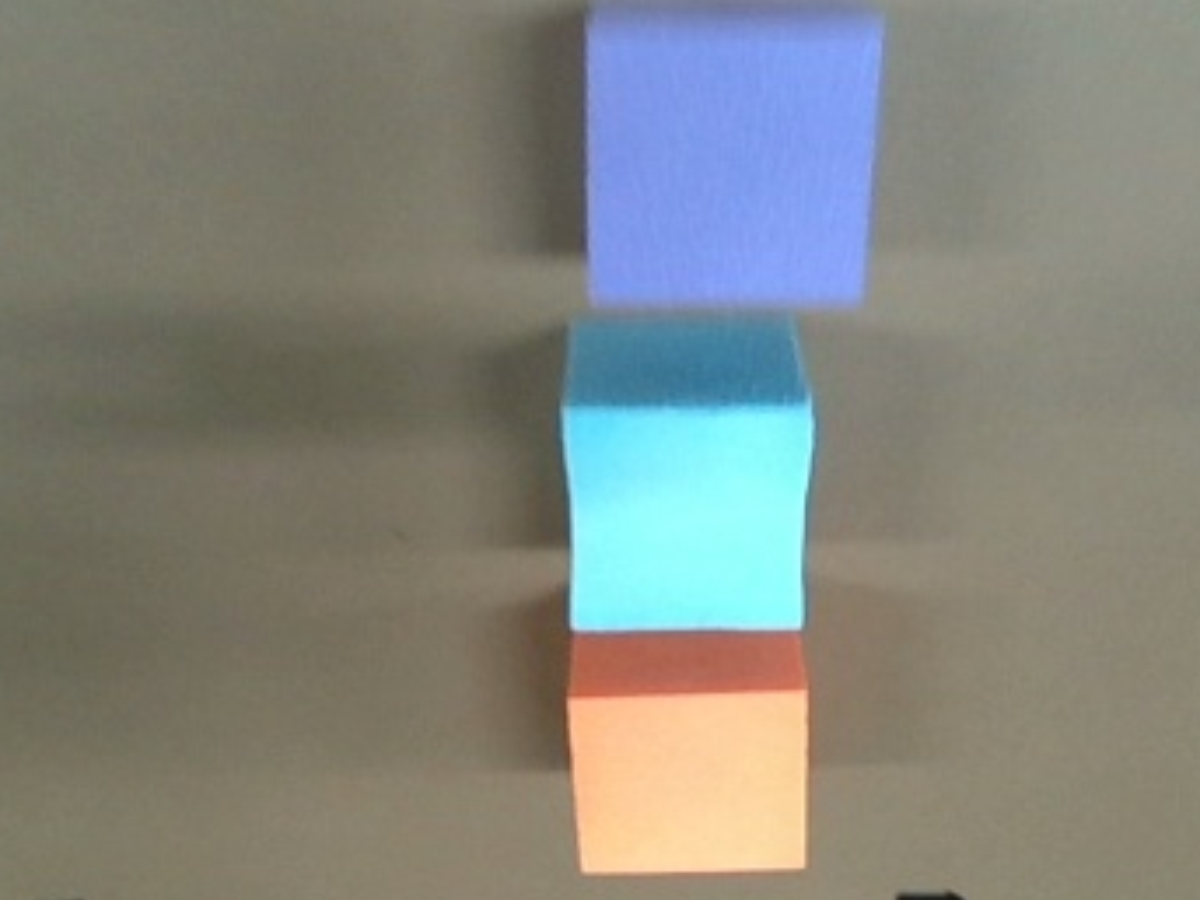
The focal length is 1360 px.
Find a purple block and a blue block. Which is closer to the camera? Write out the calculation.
Purple block: pixel (729, 106), depth ≈ 28.1 cm
Blue block: pixel (690, 428), depth ≈ 31.6 cm
Comparison: 28.1 < 31.6
Answer: purple block
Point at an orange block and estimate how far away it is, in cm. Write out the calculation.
Location: (690, 719)
Endpoints: (572, 754), (807, 749)
Apparent span = √((807 − 572)² + (754 − 749)²) = 235 px
True span ≈ 6.2 cm
Depth = focal length × true span ÷ apparent span = 1360 × 6.2 ÷ 235 = 35.9 cm
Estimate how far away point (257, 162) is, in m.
0.35
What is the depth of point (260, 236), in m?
0.36
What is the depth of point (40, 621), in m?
0.42
